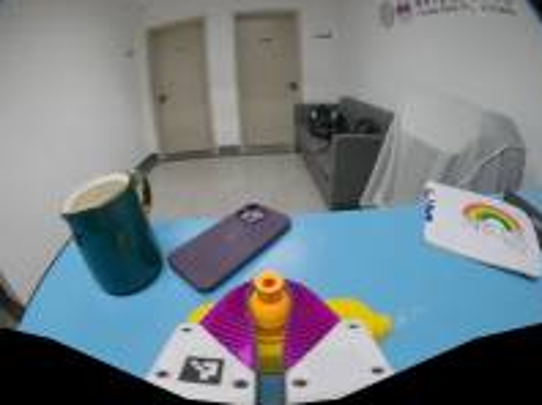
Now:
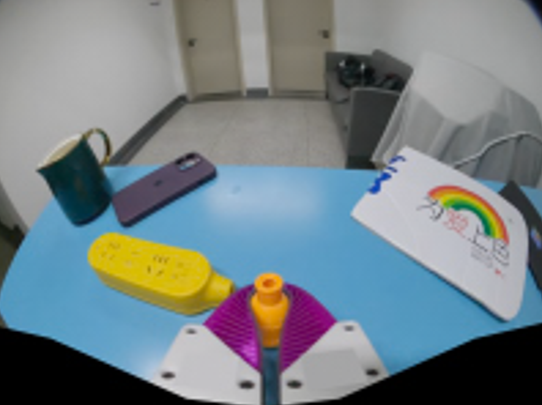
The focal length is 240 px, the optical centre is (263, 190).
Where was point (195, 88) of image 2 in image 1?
[166, 147]
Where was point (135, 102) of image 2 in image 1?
[109, 159]
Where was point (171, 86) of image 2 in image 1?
[142, 144]
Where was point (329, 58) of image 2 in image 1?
[299, 110]
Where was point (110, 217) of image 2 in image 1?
[171, 284]
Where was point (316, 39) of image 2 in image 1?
[284, 92]
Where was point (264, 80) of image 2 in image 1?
[234, 137]
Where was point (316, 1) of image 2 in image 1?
[284, 52]
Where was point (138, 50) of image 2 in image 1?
[112, 103]
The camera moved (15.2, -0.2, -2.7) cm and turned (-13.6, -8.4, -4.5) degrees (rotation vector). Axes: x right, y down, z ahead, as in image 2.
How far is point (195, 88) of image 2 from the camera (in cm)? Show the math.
In image 1: (166, 147)
Lens distortion: too large to triangulate
Estimated depth ~ 332.3 cm
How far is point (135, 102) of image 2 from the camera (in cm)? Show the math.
In image 1: (109, 159)
Lens distortion: too large to triangulate
Estimated depth ~ 229.2 cm
